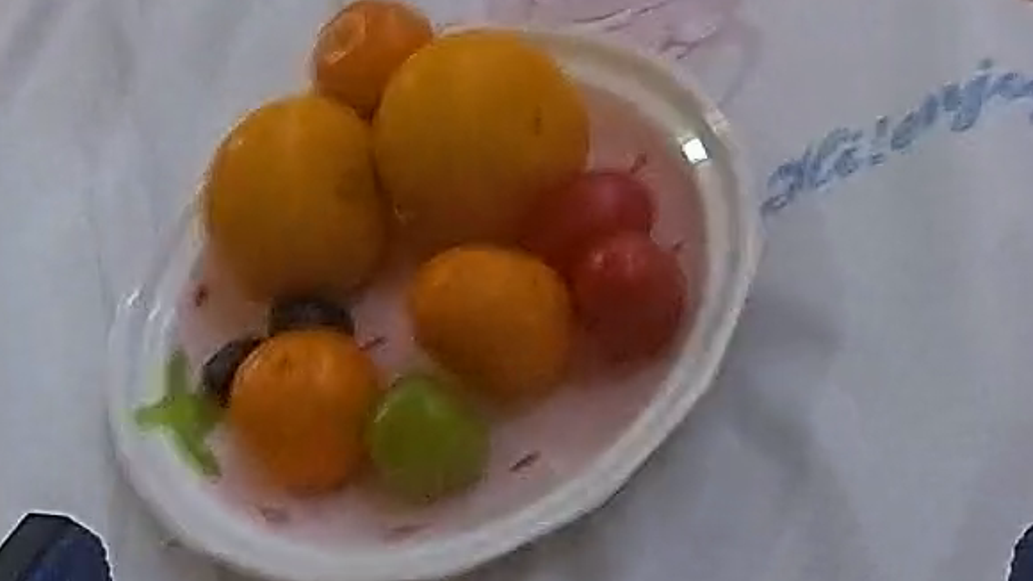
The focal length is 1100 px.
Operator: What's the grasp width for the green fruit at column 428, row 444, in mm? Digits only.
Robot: 32
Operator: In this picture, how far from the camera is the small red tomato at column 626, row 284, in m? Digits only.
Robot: 0.276
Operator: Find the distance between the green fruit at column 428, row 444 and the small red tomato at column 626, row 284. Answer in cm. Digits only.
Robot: 6.4
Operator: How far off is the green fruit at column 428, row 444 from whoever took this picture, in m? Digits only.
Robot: 0.271
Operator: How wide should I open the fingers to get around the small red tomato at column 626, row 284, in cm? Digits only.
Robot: 2.8
